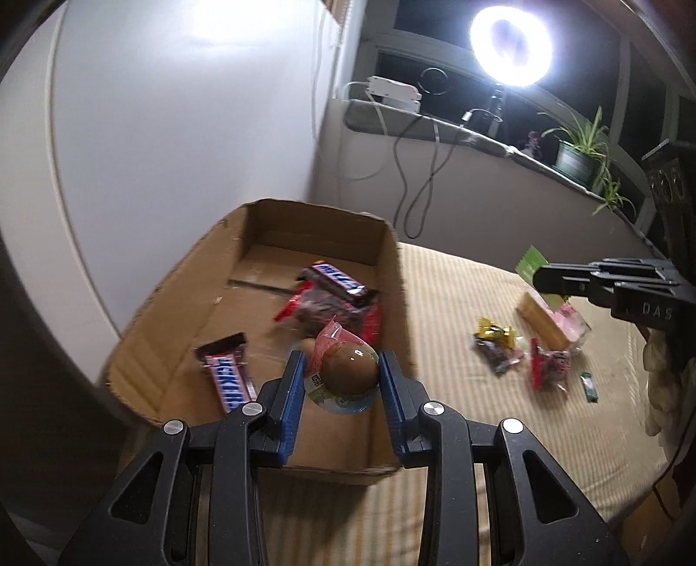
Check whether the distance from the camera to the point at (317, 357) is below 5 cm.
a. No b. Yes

a

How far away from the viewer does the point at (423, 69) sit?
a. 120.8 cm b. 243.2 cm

a

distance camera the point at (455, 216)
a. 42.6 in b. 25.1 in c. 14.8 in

b

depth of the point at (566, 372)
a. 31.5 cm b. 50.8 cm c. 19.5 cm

c

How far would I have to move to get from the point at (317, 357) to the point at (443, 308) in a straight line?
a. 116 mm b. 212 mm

b

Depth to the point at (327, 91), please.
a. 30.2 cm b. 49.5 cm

b

